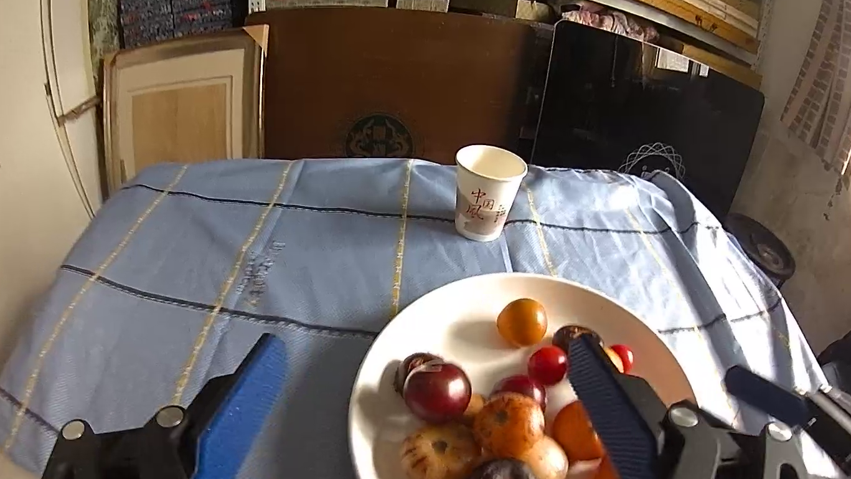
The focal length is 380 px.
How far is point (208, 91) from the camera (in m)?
0.99
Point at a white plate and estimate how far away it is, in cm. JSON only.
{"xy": [451, 321], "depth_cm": 29.2}
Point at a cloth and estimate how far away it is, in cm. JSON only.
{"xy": [198, 260], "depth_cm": 33.8}
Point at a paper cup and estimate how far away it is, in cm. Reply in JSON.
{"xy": [488, 198], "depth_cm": 37.2}
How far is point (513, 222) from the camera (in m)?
0.44
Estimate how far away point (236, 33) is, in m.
0.95
